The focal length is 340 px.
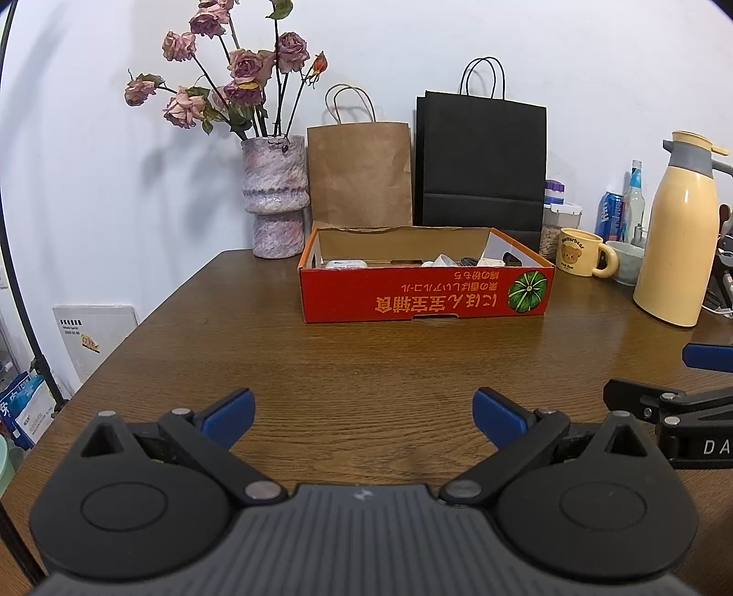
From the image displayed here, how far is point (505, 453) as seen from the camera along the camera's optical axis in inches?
2.84

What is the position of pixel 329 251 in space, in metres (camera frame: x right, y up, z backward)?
(-0.064, 0.097, -0.612)

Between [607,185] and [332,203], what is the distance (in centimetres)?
71.2

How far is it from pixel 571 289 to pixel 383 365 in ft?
1.294

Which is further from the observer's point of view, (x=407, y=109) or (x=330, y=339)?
(x=407, y=109)

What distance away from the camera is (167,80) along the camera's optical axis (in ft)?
1.919

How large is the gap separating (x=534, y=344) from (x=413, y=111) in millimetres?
545

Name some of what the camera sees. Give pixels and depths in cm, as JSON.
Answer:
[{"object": "black paper bag", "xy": [481, 161], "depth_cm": 58.5}, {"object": "wooden table", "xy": [367, 367], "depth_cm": 33.7}, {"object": "brown paper bag", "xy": [360, 172], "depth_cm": 64.2}, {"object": "red cardboard box", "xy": [426, 294], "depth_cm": 40.8}]

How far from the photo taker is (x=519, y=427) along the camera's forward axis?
9.8 centimetres

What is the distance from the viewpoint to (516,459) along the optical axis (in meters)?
0.069

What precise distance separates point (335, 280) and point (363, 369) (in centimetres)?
11.4

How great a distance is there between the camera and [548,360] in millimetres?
335

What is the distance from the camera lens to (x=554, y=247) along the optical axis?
656 millimetres

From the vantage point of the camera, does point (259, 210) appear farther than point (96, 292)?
No

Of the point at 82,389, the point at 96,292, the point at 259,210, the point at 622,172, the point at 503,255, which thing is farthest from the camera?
the point at 96,292

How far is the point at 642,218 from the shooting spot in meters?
0.694

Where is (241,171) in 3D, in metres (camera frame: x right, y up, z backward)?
(-0.281, 0.304, -0.696)

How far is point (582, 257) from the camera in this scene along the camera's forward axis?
0.570 meters
